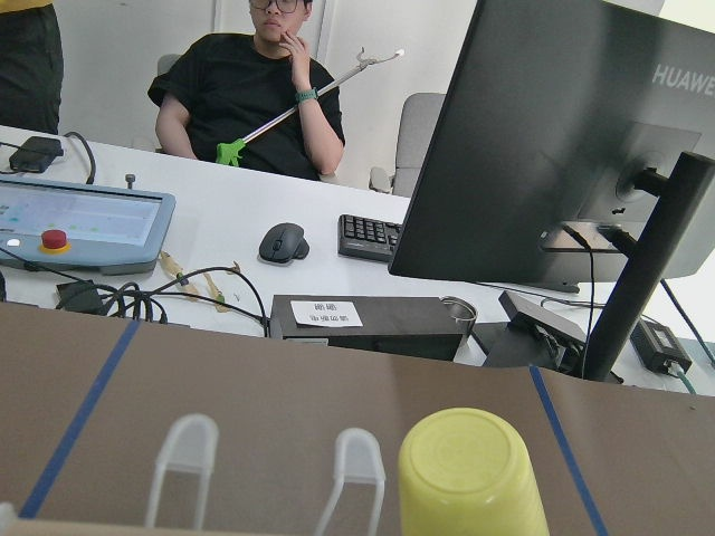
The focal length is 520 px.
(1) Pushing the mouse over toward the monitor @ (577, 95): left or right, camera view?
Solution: right
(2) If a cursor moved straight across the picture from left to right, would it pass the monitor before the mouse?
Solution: no
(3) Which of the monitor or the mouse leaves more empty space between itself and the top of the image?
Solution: the mouse
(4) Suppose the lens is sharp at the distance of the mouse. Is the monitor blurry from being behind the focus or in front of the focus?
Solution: in front of the focus
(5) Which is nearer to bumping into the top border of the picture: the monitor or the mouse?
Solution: the monitor
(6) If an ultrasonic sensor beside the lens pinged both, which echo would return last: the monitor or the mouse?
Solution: the mouse
